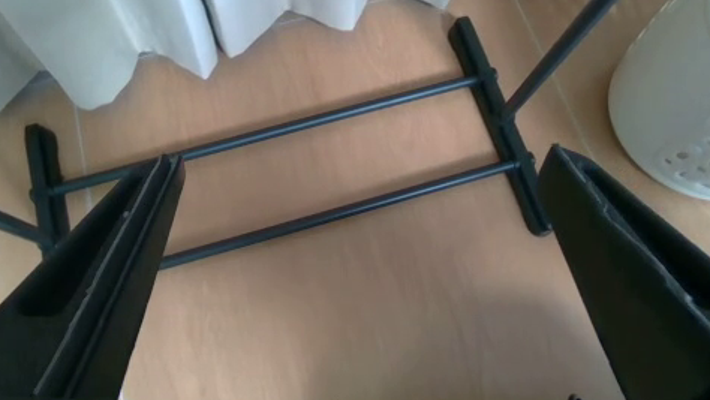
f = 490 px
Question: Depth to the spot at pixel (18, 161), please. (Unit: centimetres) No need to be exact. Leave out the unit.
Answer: 77

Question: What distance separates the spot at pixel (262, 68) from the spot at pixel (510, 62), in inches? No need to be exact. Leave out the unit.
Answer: 17

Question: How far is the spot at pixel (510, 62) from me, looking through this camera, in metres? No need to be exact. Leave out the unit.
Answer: 0.89

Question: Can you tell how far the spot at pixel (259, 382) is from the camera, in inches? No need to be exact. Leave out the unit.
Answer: 28

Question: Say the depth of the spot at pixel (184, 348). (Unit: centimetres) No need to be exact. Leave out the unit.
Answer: 71

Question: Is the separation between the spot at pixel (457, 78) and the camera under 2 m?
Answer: yes

